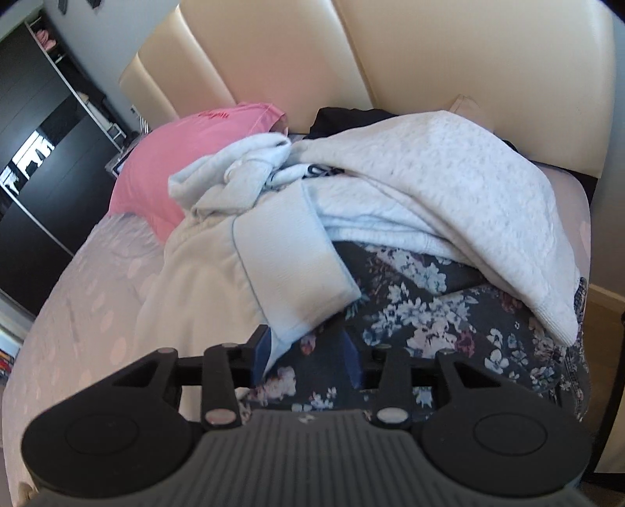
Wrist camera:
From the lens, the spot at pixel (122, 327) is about 24 in away.
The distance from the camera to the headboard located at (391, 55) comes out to 17 in.
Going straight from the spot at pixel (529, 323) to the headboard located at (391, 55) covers 20 in.
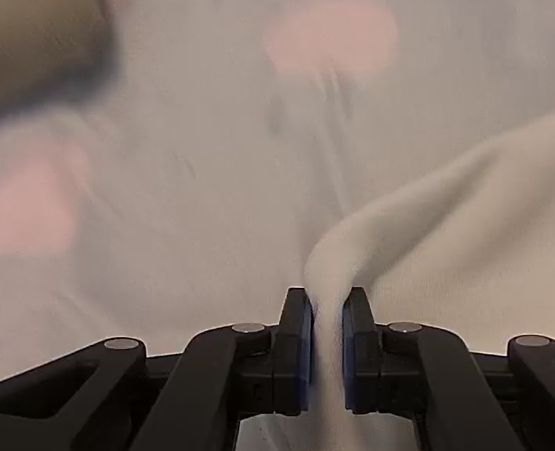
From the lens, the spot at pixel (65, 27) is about 12 in away.
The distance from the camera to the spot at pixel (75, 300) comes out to 10 in.
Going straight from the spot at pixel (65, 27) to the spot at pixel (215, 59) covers 3 in.
